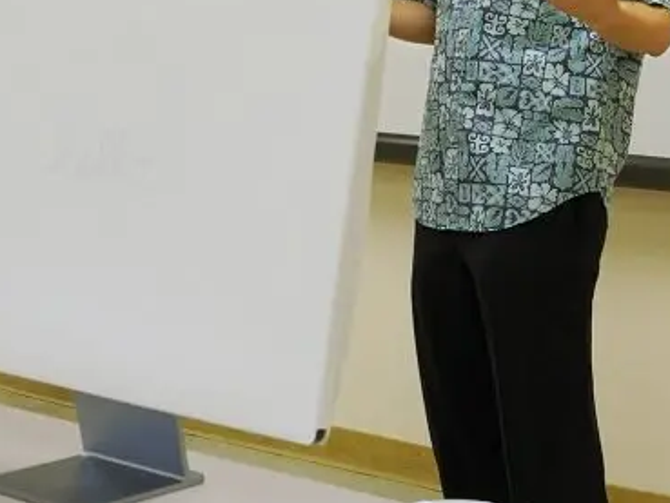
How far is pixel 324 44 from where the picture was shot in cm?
117

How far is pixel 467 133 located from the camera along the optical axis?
7.28 feet

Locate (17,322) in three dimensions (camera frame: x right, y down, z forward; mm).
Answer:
(-270, 60, 1366)

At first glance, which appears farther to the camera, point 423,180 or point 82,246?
point 423,180

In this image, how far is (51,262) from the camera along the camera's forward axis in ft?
4.39

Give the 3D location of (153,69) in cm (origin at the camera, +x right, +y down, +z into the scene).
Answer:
(-14, -14, 128)

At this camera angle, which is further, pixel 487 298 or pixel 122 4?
pixel 487 298

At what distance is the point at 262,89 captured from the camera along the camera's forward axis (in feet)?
3.95

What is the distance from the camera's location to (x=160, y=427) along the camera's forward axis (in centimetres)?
140

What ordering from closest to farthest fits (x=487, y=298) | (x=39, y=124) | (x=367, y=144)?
(x=367, y=144) < (x=39, y=124) < (x=487, y=298)

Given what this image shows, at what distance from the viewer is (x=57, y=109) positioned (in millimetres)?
1344

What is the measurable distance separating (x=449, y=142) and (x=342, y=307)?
112 centimetres

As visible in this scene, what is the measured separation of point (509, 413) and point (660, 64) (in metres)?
1.07

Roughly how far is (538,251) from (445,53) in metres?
0.31

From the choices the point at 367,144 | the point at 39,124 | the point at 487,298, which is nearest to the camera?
the point at 367,144

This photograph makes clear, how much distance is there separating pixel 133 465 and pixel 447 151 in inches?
37.3

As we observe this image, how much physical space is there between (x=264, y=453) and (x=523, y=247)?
1.67m

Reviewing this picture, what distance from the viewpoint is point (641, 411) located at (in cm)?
322

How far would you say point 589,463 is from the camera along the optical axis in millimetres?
2312

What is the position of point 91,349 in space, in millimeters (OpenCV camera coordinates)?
(-198, 80, 1311)

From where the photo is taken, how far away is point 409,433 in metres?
3.60

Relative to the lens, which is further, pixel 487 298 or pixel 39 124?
pixel 487 298

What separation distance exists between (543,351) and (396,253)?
138 centimetres
